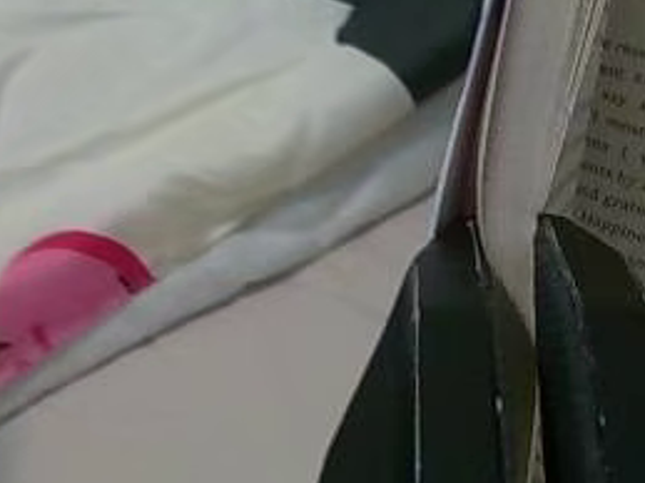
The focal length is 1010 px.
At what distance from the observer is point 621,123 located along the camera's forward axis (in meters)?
0.152

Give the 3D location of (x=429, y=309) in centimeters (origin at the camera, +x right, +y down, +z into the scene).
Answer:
(0.9, 0.6, 8.7)

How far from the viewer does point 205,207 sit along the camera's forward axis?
1.163ft

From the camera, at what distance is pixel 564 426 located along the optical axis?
8.3 centimetres

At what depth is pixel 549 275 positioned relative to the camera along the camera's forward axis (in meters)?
0.093

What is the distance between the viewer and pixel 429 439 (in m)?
0.076

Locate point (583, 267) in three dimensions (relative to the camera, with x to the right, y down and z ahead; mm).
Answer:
(23, 2, 90)

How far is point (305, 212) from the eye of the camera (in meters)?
0.370

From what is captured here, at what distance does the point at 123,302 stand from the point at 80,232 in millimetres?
29

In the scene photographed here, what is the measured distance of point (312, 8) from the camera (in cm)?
38.4

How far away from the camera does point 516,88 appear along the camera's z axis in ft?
0.311

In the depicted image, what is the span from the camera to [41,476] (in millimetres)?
343

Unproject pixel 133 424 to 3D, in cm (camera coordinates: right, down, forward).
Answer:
(-6.0, 5.9, 34.9)

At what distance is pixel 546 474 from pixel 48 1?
0.351 m

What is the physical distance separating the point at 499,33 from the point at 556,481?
4.0 centimetres

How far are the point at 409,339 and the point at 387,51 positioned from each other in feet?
0.959

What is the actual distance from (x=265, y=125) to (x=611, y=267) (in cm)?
27.4
